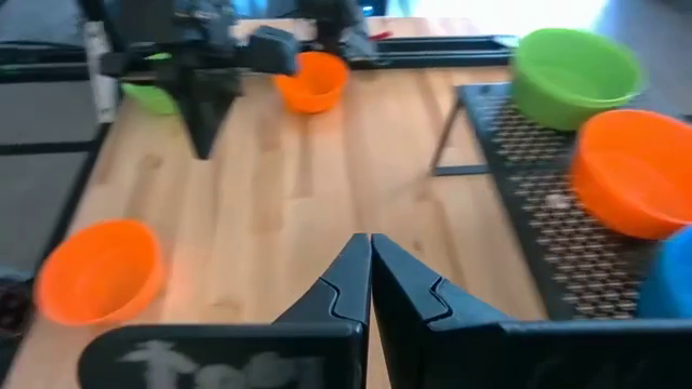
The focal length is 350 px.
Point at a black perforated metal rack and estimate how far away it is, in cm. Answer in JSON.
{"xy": [587, 260], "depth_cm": 27.8}
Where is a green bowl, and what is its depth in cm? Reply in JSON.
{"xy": [577, 76], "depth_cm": 38.2}
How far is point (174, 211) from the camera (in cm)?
47.2
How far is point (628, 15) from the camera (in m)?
2.643
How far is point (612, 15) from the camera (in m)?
2.641
